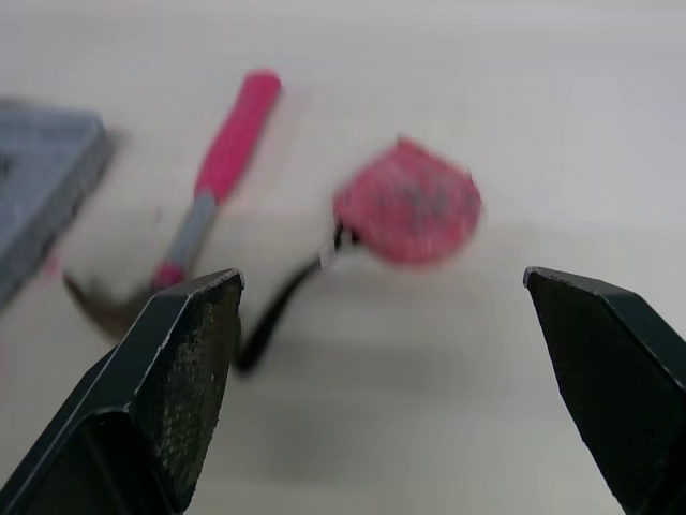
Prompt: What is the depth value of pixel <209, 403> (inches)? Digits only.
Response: 2.9

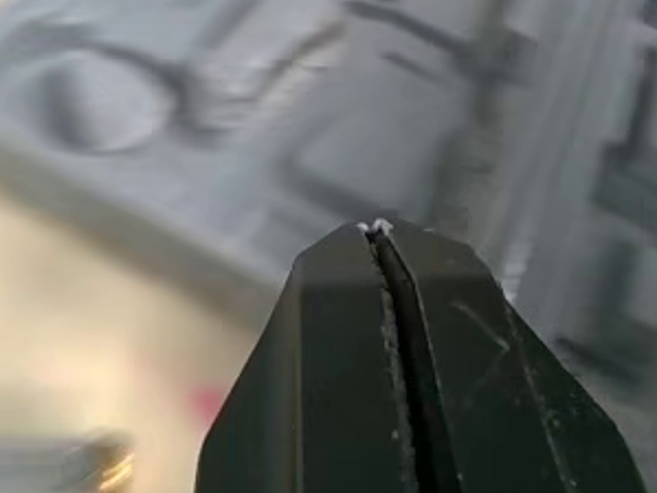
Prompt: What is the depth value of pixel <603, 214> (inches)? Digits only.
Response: 8.5

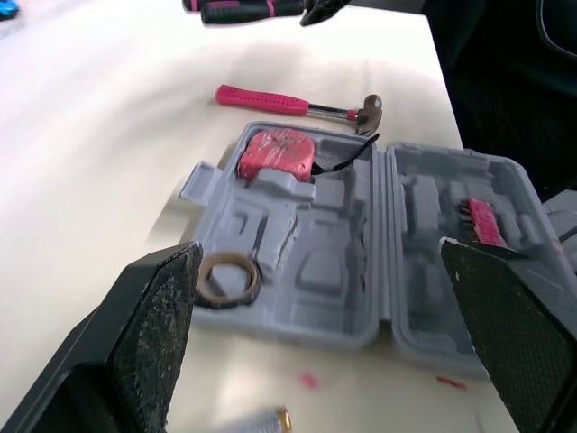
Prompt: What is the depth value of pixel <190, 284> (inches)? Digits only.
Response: 3.6

